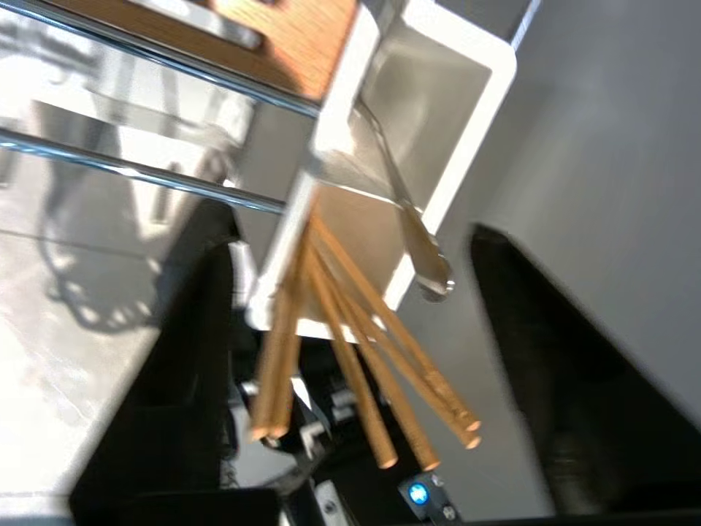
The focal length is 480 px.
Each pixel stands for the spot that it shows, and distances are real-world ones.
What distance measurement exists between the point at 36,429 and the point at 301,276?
887mm

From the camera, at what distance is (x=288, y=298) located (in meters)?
0.223

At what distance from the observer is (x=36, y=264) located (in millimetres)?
724

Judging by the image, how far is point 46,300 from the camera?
75.2 centimetres

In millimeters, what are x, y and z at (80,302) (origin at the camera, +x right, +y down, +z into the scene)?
(-458, 67, 772)

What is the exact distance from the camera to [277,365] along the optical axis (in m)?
0.188

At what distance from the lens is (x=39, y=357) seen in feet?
2.593

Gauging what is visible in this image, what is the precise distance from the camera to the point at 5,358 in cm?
77.2

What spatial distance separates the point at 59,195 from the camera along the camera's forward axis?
2.276 feet

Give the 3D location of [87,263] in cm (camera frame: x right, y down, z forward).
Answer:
(-43.2, 0.0, 74.7)

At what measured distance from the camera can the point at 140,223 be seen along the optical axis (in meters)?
0.747

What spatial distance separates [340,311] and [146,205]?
595 millimetres

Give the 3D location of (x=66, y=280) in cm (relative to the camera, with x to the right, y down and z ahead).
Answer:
(-46.8, 2.8, 74.9)

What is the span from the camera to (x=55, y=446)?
87.3cm

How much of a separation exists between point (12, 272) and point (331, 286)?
0.700 metres

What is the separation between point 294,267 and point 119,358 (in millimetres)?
736
